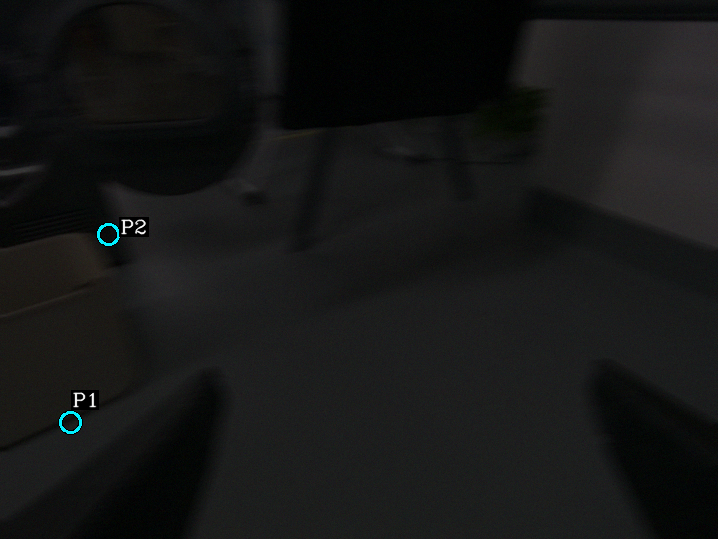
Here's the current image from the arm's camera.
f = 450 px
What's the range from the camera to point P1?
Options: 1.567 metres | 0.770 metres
0.770 metres
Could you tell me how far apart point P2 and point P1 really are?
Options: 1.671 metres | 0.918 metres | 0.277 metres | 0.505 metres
0.505 metres
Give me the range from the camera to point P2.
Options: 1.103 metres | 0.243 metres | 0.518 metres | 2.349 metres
1.103 metres
